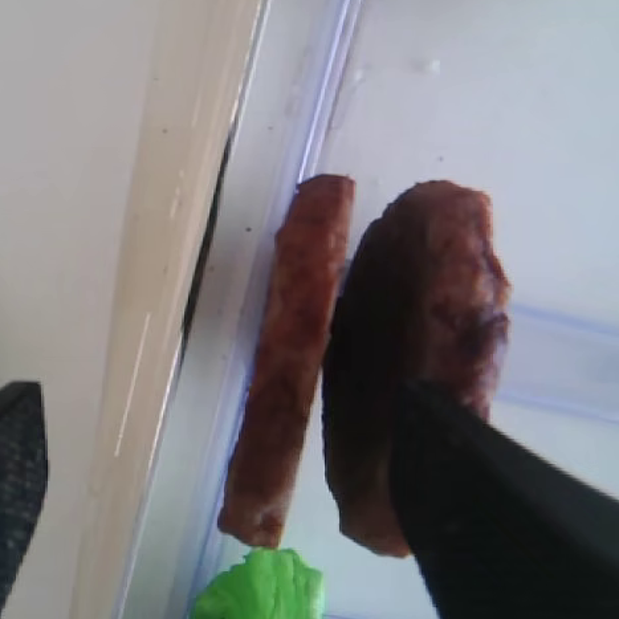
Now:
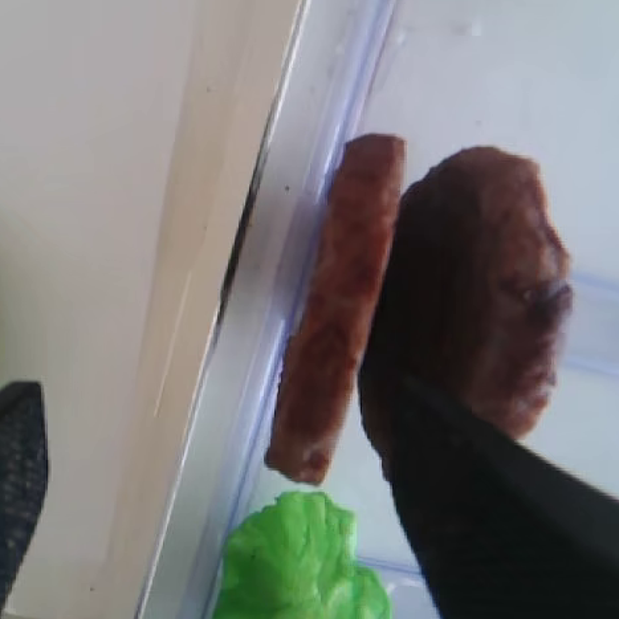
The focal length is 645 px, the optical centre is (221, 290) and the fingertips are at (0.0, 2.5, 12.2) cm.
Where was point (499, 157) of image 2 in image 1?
[450, 189]
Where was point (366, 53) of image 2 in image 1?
[324, 91]
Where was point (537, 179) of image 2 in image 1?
[486, 210]
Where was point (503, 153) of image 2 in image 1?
[455, 186]
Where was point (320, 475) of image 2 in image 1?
[274, 539]
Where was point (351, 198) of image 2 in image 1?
[298, 242]
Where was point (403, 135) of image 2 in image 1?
[355, 176]
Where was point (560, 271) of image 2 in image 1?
[496, 299]
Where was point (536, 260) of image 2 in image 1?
[470, 286]
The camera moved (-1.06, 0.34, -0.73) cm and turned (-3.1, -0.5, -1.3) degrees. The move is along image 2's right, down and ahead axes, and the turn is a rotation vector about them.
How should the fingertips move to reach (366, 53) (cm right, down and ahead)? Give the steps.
Same point in image 1: (324, 91)
Lens distortion: small
With the camera's turn undone = (324, 91) rotated by (3.1, 0.5, 1.3) degrees = (337, 54)
Shift in x = 337 - 366 = -29 px
Pixels from centre = 337 - 221 = 116 px
Depth = (focal length * move right - pixels from centre * move ahead) / shift = (645 * (-1.06) - 116 * (-0.73)) / (-29) = (-683.7 - (-84.68)) / (-29) = -599.02 / (-29) = 20.7 cm
Right of the camera = (x - centre x) * depth / focal length = (366 - 221) * 20.7 / 645 = 4.7 cm
Down from the camera = (y - centre y) * depth / focal length = (53 - 290) * 20.7 / 645 = -7.6 cm
From the fingertips = (right, down, depth) - fingertips = (4.7, -7.6, 20.7) - (0.0, 2.5, 12.2) = (4.7, -10.1, 8.5) cm
Between the fingers? no
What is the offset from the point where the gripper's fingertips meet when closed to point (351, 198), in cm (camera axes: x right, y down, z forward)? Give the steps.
Same point in image 1: (298, 242)
Lens distortion: small
With the camera's turn undone = (298, 242) rotated by (3.1, 0.5, 1.3) degrees = (306, 209)
Shift in x = 306 - 351 = -45 px
Pixels from centre = 306 - 221 = 85 px
Depth = (focal length * move right - pixels from centre * move ahead) / shift = (645 * (-1.06) - 85 * (-0.73)) / (-45) = (-683.7 - (-62.05)) / (-45) = -621.65 / (-45) = 13.8 cm
Right of the camera = (x - centre x) * depth / focal length = (351 - 221) * 13.8 / 645 = 2.8 cm
Down from the camera = (y - centre y) * depth / focal length = (198 - 290) * 13.8 / 645 = -2.0 cm
From the fingertips = (right, down, depth) - fingertips = (2.8, -2.0, 13.8) - (0.0, 2.5, 12.2) = (2.8, -4.5, 1.6) cm
Between the fingers? no
